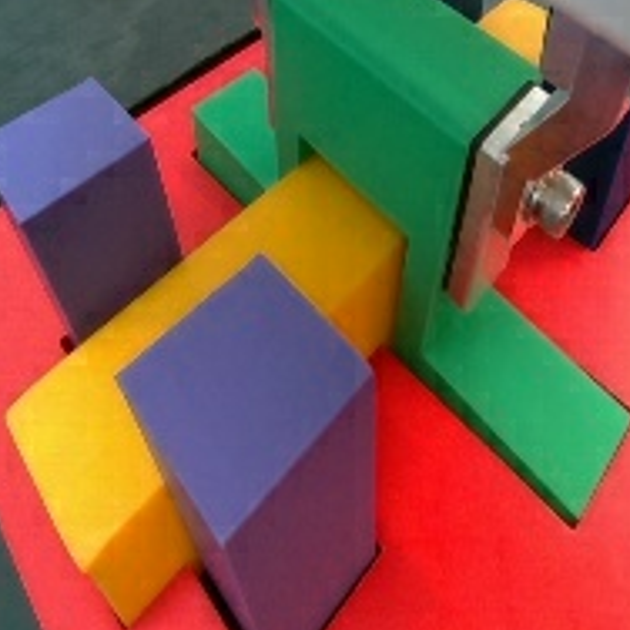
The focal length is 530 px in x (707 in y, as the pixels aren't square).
Estimate the distance from the camera to the spot at pixel (51, 313). Give it in m. Digits only.

0.170

Out of the spot at pixel (588, 557) and the spot at pixel (1, 306), which is closer in?

spot at pixel (588, 557)

Not the pixel distance, the real one: how far is the spot at pixel (370, 212) from the spot at pixel (185, 574)? Give it in m. Digits only.

0.081

